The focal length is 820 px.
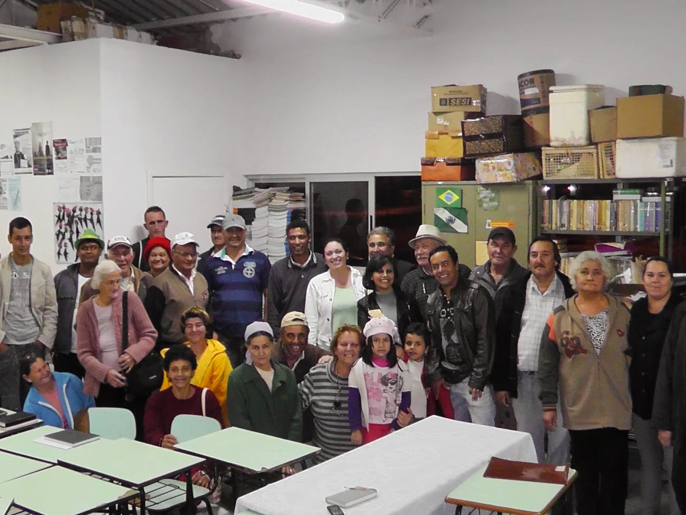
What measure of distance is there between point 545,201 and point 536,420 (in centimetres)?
229

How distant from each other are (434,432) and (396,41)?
181 inches

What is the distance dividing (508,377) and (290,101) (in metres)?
4.49

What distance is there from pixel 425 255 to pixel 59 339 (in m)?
2.65

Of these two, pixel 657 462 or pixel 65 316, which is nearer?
pixel 657 462

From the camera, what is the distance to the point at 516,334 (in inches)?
187

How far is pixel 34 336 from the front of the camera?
5.72 meters

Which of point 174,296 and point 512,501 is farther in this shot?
point 174,296

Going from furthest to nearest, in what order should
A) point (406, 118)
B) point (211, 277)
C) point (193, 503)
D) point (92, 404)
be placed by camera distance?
1. point (406, 118)
2. point (211, 277)
3. point (92, 404)
4. point (193, 503)

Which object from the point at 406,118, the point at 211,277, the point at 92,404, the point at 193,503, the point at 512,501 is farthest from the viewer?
the point at 406,118

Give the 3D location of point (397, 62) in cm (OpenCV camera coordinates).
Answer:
(51, -180, 760)

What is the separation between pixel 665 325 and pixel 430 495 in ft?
5.99

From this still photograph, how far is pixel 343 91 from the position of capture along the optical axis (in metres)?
7.99

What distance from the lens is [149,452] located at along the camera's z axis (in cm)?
387

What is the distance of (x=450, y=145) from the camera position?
22.4 feet

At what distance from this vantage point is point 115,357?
518 centimetres

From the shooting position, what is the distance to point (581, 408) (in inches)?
174

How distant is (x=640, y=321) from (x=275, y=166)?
491 centimetres

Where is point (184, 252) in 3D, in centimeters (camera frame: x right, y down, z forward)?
(-115, -4, 590)

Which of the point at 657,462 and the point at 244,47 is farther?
the point at 244,47

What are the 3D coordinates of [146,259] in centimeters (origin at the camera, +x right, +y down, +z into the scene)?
(-155, 2, 644)

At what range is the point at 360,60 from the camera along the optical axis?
7839 millimetres

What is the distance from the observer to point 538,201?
6553mm
